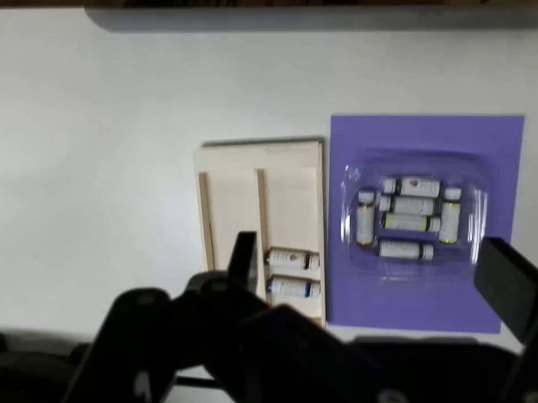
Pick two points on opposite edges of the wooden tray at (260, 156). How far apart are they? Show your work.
Physical span ~ 18.9 cm
Opposite edges: (201, 232), (325, 230)
Span in pixels = sqrt((325 - 201)**2 + (232 - 230)**2) = 124 px
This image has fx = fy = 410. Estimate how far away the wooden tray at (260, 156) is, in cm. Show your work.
Distance = focal length * physical span / span in pixels = 410 * 18.9 / 124 = 62.5 cm
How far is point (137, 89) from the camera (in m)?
0.61
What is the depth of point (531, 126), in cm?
56.1
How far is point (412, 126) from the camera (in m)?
0.57
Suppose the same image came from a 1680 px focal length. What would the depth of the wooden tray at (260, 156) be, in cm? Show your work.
Distance = focal length * physical span / span in pixels = 1680 * 18.9 / 124 = 256.1 cm
